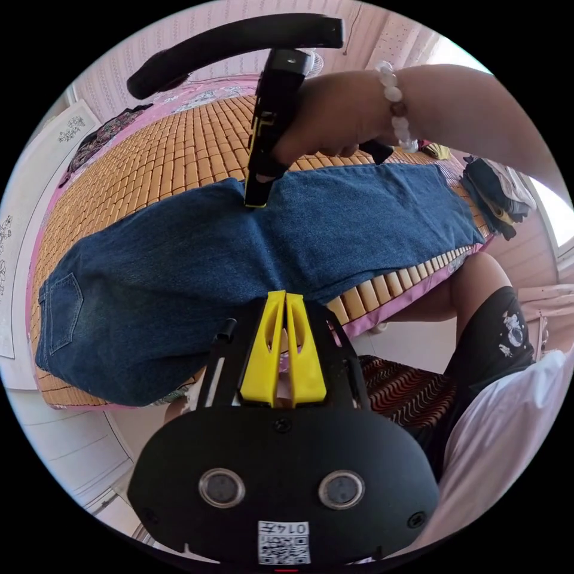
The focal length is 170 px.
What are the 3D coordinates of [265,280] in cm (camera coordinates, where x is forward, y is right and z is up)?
(20.2, -2.8, 1.4)

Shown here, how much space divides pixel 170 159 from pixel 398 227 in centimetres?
53.0

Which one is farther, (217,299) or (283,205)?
(283,205)

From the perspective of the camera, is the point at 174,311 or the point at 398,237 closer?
the point at 174,311

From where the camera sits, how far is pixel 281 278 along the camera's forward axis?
20.9cm

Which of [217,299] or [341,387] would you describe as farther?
[217,299]

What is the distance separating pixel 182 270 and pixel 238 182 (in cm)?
17.1

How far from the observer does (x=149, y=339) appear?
167 millimetres

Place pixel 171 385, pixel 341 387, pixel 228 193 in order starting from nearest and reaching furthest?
pixel 341 387 → pixel 171 385 → pixel 228 193

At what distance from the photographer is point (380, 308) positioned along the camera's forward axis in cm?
24.2

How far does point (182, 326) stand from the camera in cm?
18.0

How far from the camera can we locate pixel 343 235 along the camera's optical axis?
9.35 inches

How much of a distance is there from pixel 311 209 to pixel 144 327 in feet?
0.96

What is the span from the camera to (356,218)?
0.822 ft

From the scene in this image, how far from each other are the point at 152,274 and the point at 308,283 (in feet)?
0.68

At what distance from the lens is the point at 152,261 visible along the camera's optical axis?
181 millimetres

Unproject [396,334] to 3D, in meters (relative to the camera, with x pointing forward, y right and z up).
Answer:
(0.869, 0.648, -0.255)

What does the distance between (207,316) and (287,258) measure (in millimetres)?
124

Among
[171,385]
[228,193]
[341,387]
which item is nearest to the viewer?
[341,387]

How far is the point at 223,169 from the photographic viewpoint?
265 mm

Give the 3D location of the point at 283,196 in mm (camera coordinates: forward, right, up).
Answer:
(242, -9, 152)

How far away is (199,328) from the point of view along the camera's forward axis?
0.600 ft

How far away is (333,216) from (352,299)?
0.430 ft
